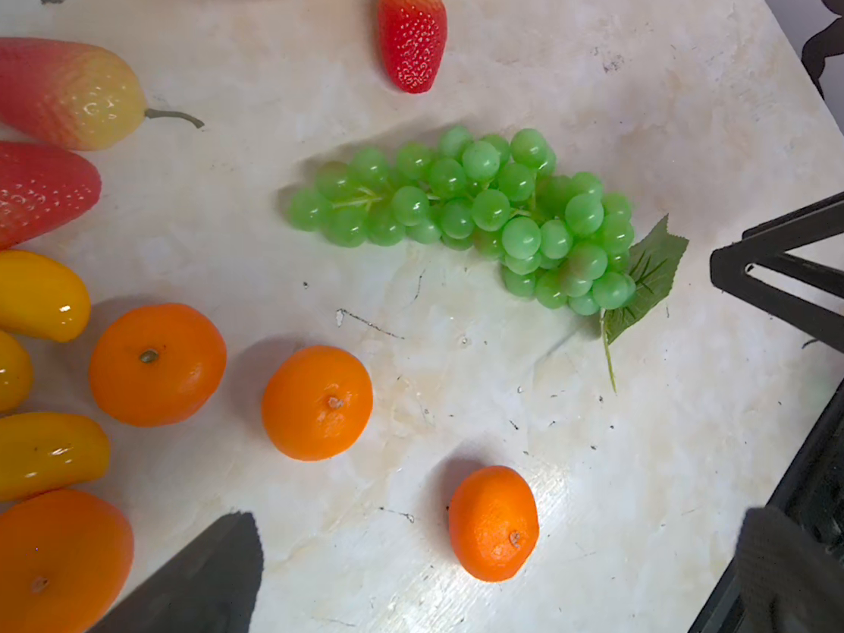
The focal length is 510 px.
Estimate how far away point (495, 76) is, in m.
0.33
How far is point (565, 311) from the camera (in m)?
0.30
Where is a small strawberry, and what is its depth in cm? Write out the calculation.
Location: (59, 89)
Opposite edges: (69, 148), (89, 45)
Size in the image = sqrt((89 - 69)**2 + (148 - 45)**2) = 105 px
Actual size ~ 3.8 cm
Distance = focal length * actual size / size in the image = 510 * 3.8 / 105 = 18.5 cm
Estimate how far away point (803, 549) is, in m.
0.08
